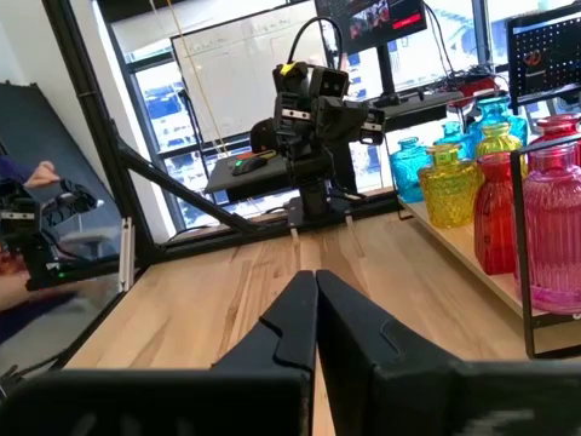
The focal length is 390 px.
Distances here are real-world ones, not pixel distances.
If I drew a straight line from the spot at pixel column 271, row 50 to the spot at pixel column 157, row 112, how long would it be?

3.7 ft

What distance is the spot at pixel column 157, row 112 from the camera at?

11.3 ft

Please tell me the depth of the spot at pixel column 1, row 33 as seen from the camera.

9.9 ft

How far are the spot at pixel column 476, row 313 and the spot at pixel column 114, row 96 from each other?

11.6 ft

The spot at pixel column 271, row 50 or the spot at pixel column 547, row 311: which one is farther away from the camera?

the spot at pixel column 271, row 50

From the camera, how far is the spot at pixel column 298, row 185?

2.5 ft

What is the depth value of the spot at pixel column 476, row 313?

1.3 ft

